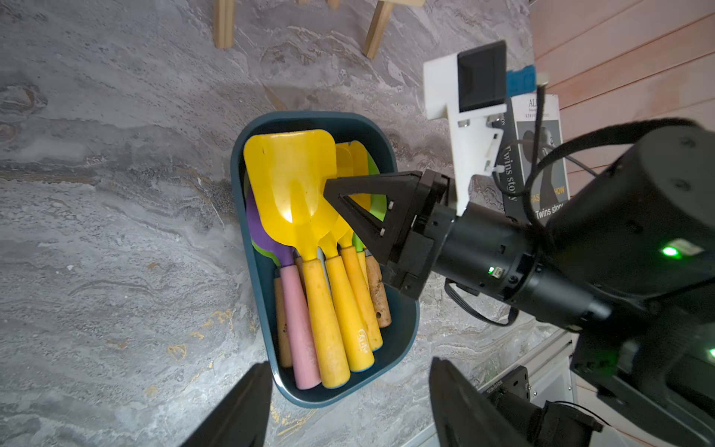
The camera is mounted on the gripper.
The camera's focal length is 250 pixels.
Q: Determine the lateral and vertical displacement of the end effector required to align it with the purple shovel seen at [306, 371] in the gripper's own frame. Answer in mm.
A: 38 millimeters left; 112 millimeters down
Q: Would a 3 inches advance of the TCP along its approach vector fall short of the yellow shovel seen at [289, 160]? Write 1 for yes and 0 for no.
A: 1
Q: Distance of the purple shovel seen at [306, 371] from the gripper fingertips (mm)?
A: 142 millimeters
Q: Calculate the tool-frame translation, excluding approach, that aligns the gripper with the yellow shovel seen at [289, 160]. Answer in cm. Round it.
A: 5 centimeters left; 4 centimeters up
